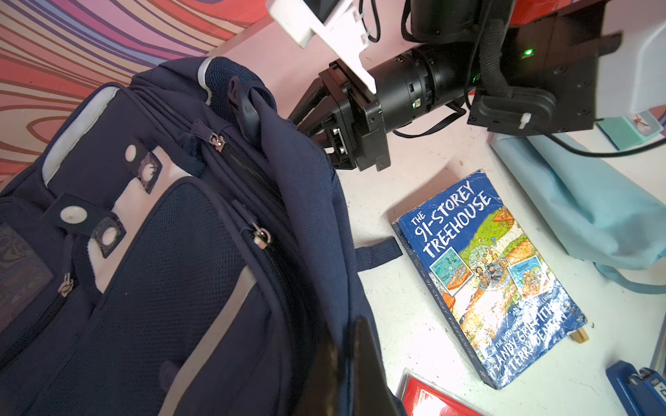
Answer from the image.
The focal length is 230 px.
> Could you check if the surface at <586, 330> is closer to the camera than 13 centimetres? Answer yes or no.
No
> Given the surface at <208, 100> and the surface at <205, 133>, return the one closer to the camera.
surface at <205, 133>
> Which is farther from the spot the photo was taken from, the surface at <116, 313> or the surface at <495, 146>?
surface at <495, 146>
> Need depth of the surface at <564, 313> from the camera. [centimeters] Roughly is fine. Just the number.
26
> What's the camera's distance to the surface at <106, 39>? [centimeters] Roughly is fine. Just the number.
29
